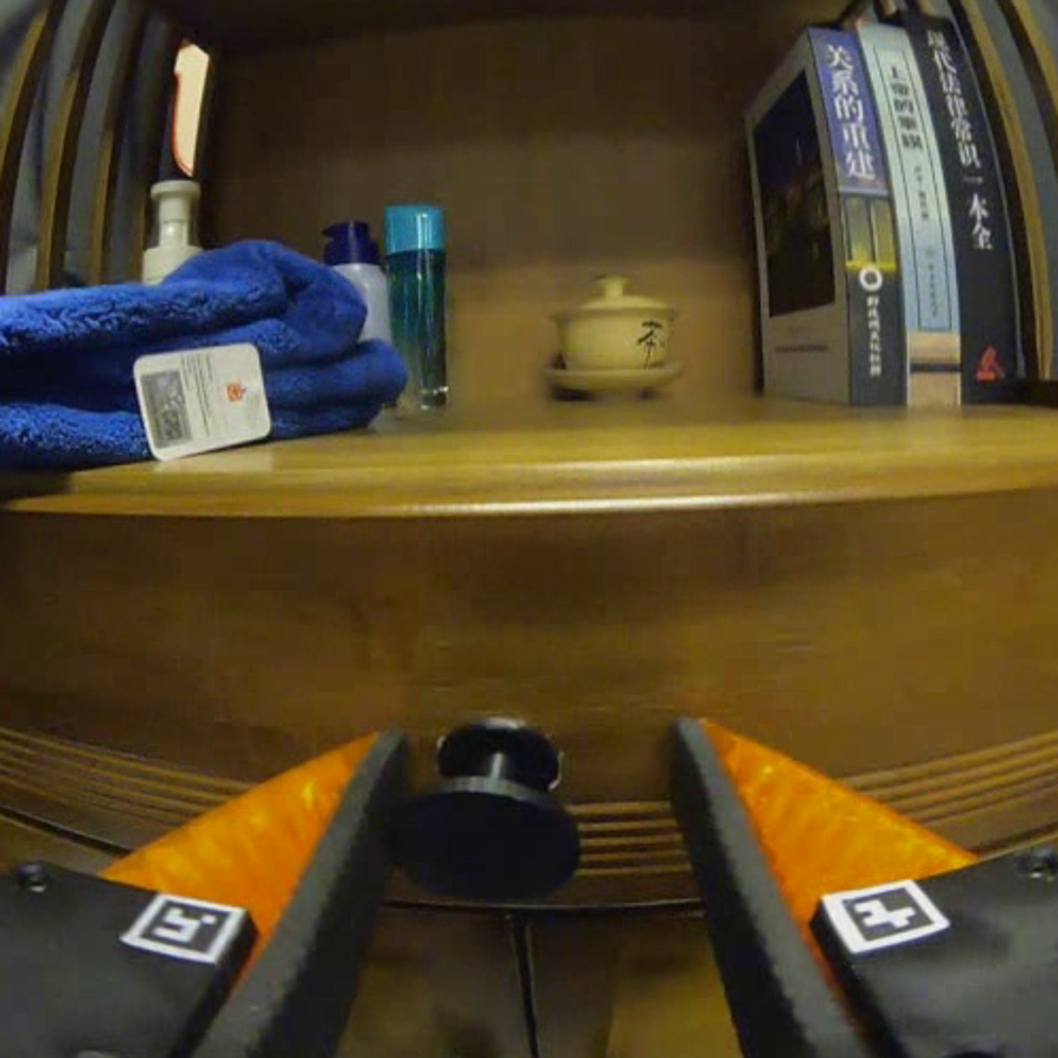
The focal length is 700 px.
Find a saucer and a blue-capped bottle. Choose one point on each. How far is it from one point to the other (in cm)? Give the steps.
Saucer: pixel (600, 381), depth ~ 42.8 cm
Blue-capped bottle: pixel (411, 217), depth ~ 40.3 cm
Difference across the image ~ 16.6 cm
Depth difference = 42.8 - 40.3 = 2.5 cm
Distance = sqrt(difference across the image**2 + depth difference**2) = sqrt(16.6**2 + 2.5**2) = 16.8 cm
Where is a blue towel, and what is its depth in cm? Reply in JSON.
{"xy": [15, 381], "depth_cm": 14.9}
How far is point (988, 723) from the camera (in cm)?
15.7
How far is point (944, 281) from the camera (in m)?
0.31
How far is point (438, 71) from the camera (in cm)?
48.5
